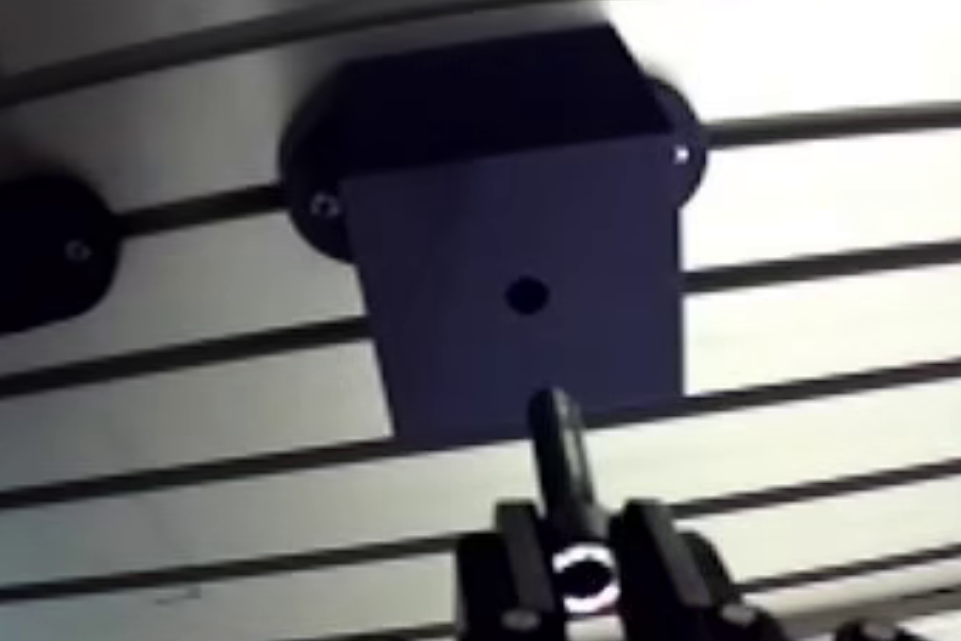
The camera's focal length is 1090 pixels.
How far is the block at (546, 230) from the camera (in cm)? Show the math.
Actual size ~ 7.6 cm
Edges: (344, 262), (680, 210)
Size in the image = sqrt((680 - 344)**2 + (262 - 210)**2) = 340 px
Depth = focal length * actual size / size in the image = 1090 * 7.6 / 340 = 24.4 cm
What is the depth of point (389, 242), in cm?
23.8
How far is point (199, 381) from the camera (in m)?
0.35
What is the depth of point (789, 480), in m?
0.38
